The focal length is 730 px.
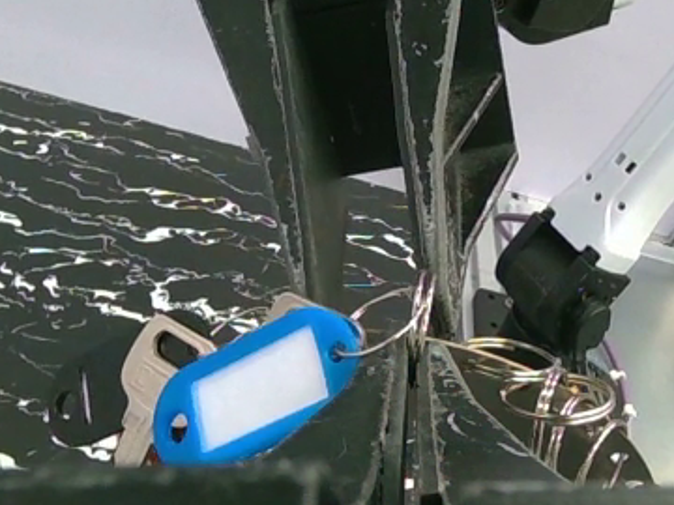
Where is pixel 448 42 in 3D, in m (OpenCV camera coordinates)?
(0.025, -0.047, 0.161)

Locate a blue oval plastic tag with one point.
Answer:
(257, 388)

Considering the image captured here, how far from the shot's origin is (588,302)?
513 mm

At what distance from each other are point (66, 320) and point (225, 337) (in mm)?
112

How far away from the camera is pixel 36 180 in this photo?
664 mm

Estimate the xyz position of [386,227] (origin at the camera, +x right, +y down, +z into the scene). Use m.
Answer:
(0.051, -0.025, 0.741)

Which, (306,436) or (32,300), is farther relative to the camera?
(32,300)

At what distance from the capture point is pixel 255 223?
2.269 feet

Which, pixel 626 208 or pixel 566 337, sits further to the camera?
pixel 566 337

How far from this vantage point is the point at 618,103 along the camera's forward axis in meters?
0.790

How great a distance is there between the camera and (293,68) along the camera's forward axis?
0.171 m

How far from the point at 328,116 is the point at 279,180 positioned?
0.041m

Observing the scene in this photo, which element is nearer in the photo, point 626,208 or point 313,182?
point 313,182

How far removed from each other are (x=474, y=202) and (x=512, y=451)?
0.380 ft

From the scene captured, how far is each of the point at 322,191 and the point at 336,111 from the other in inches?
1.27

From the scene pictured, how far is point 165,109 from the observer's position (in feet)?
2.702

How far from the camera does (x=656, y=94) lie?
489 mm

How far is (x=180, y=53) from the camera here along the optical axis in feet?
2.581
